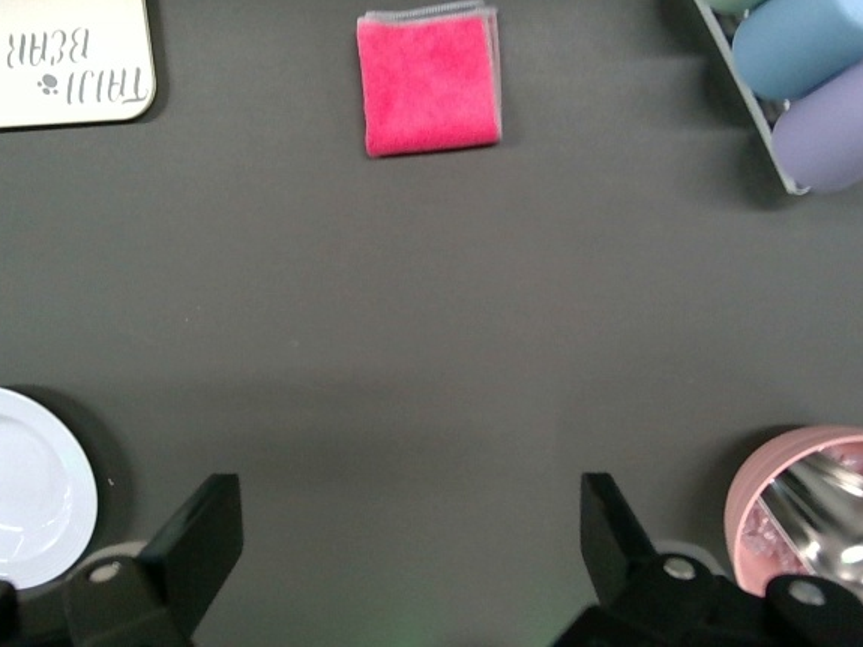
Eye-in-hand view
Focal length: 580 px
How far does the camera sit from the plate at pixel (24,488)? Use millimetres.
607 millimetres

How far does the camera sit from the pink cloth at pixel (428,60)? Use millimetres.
499 millimetres

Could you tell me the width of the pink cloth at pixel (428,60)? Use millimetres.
117 millimetres

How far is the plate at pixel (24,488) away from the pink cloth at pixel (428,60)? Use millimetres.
601 millimetres

